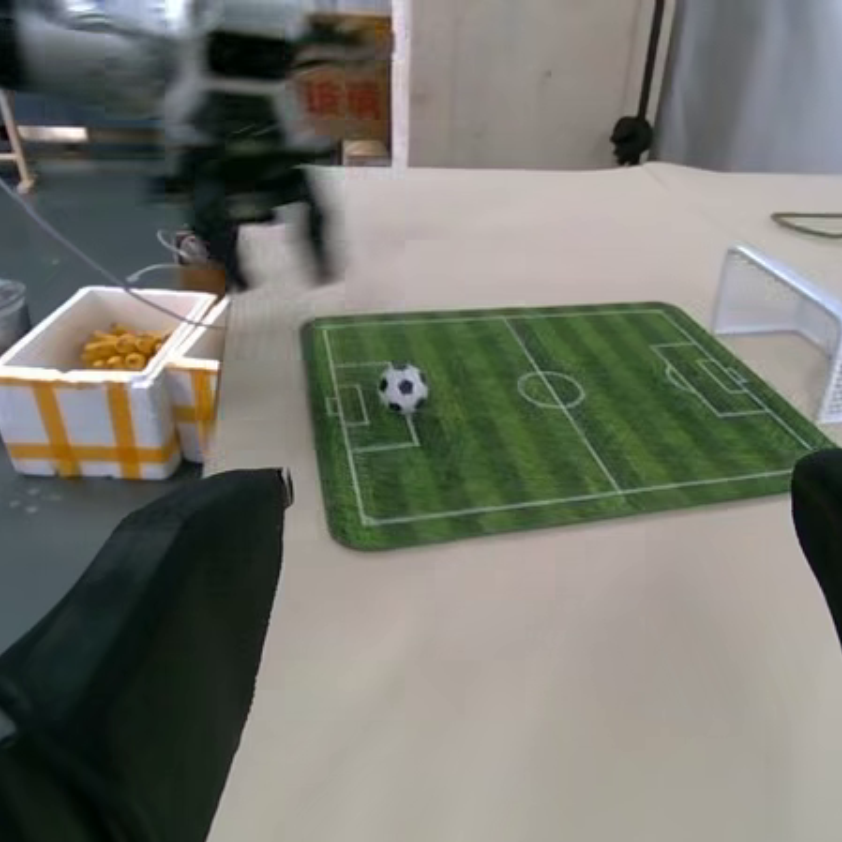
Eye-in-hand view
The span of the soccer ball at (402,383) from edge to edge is 2.3 cm.
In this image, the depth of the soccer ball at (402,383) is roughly 33.9 cm.
